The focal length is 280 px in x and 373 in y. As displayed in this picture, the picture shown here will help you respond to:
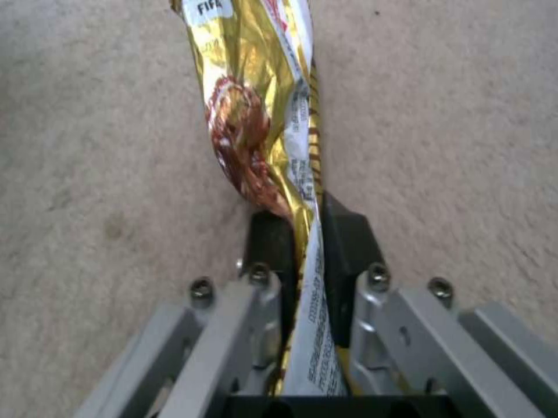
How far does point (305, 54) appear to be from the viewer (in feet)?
0.398

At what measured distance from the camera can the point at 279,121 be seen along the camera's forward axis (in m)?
0.114

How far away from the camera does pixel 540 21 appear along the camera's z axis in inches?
7.09

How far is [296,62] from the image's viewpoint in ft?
0.382

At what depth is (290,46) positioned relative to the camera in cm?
11.7

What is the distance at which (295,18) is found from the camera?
4.77 inches

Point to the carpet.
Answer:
(86, 145)

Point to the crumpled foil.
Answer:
[274, 116]
